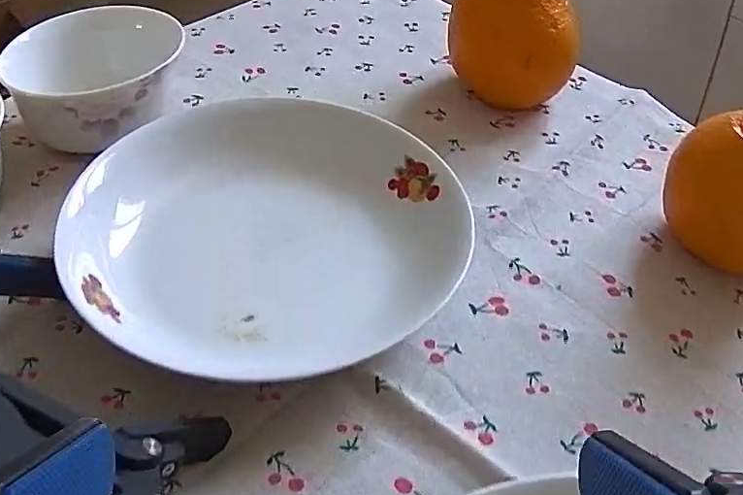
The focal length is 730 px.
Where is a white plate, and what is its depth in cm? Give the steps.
Position in the image: (274, 239)
Opposite edges: (54, 248), (474, 232)
Apparent size = √((474 − 54)² + (248 − 232)²) = 420 px
Physical size ≈ 18.1 cm
Distance from the camera = focal length × physical size / apparent size = 730 × 18.1 / 420 = 31.5 cm
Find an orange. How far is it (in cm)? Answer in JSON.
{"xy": [510, 19], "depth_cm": 38.7}
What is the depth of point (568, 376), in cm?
29.6
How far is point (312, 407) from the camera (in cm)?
28.2
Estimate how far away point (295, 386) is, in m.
0.29
